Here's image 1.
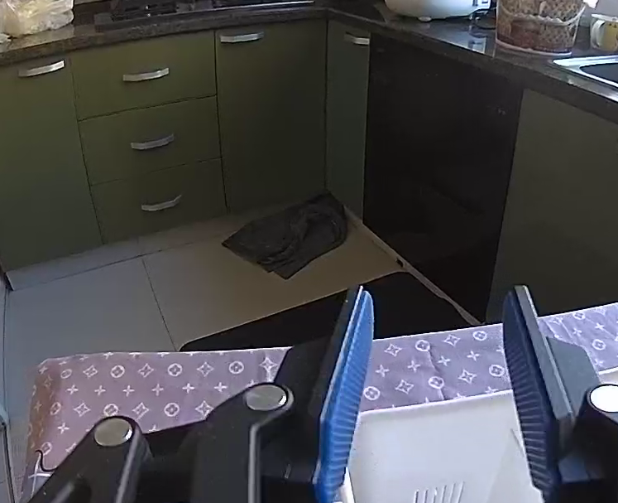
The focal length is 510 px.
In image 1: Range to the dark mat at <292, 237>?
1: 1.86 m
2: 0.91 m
1
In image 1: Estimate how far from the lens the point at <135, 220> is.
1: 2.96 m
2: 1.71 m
2
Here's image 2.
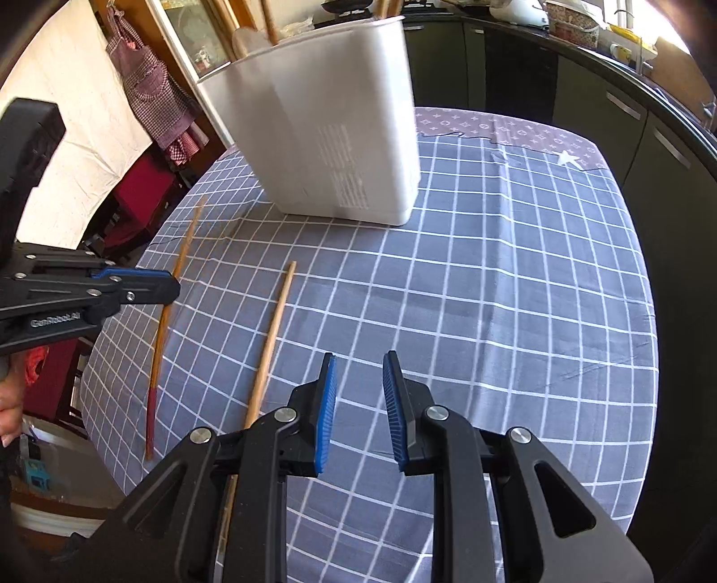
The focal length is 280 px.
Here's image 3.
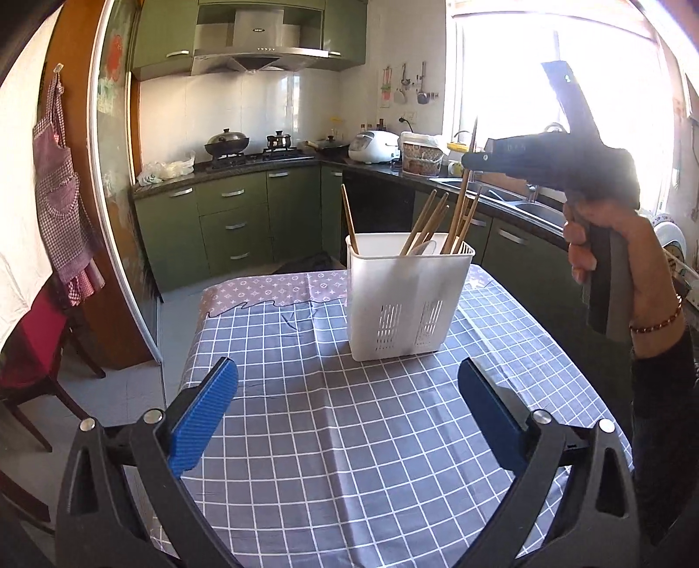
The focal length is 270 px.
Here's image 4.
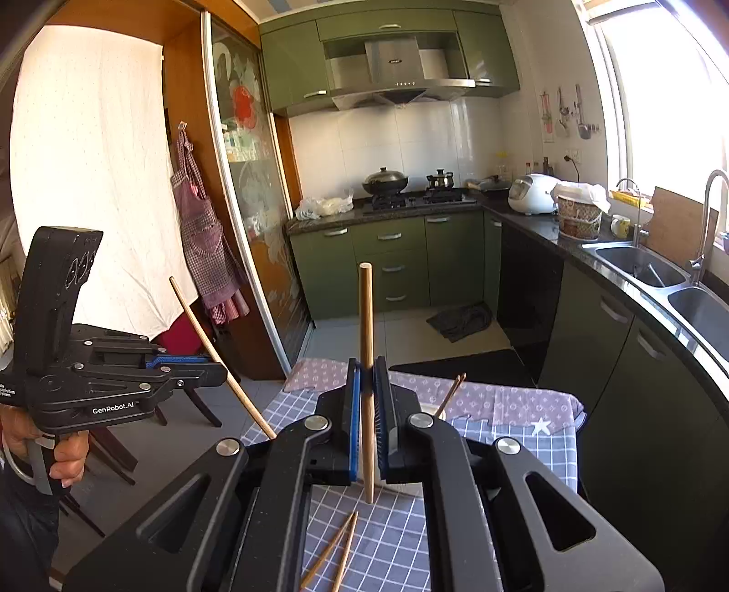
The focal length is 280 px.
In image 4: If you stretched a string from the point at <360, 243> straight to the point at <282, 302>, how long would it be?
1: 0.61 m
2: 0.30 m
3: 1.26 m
1
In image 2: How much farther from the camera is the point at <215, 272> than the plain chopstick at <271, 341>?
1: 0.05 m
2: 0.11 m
1
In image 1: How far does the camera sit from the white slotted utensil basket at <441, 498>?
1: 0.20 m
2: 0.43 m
1
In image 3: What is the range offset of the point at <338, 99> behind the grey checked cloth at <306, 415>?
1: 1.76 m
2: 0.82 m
1
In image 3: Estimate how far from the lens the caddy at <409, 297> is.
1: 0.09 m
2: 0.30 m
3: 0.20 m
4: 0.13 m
2
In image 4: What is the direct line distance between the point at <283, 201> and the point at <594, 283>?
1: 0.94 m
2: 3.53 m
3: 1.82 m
3
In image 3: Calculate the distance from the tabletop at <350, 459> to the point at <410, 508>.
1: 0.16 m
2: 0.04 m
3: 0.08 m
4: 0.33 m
3
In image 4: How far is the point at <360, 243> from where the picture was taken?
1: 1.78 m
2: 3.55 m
1
